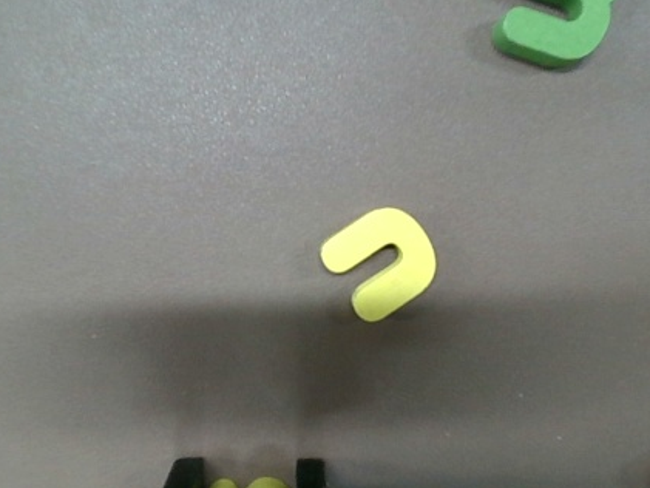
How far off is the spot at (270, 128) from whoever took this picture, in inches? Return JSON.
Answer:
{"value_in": 5.8}
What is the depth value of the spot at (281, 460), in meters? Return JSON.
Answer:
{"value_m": 0.152}
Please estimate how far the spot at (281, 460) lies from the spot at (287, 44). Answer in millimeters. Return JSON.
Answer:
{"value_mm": 105}
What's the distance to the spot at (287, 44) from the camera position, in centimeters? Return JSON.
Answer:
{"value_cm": 14.7}
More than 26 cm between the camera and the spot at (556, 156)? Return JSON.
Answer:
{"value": false}
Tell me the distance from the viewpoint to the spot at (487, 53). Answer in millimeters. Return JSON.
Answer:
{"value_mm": 151}
